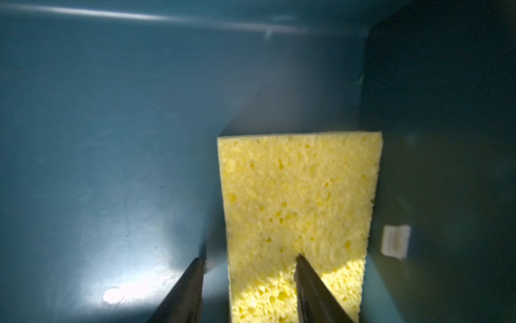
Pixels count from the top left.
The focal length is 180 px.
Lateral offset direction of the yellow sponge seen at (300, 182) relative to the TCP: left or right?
right

